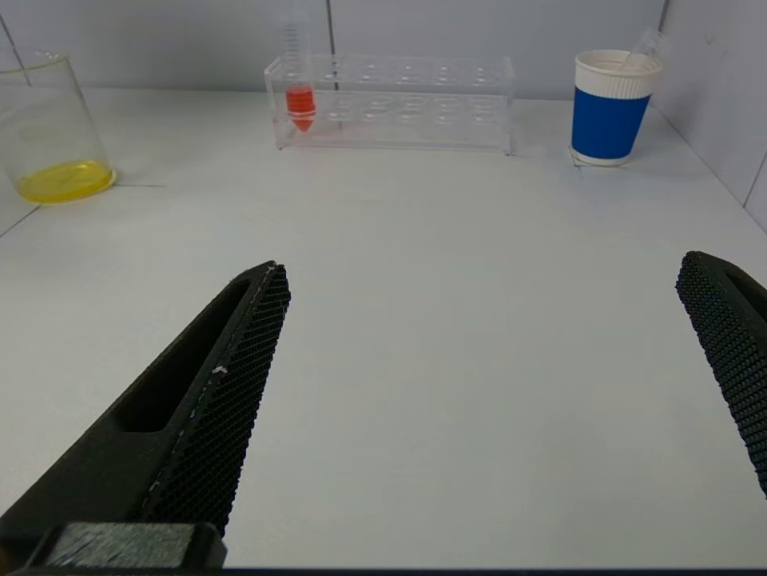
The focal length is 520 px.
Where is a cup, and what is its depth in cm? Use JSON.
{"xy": [611, 86], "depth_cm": 45.1}
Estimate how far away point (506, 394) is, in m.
0.280
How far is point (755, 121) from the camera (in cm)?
43.6
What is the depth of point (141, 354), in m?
0.297
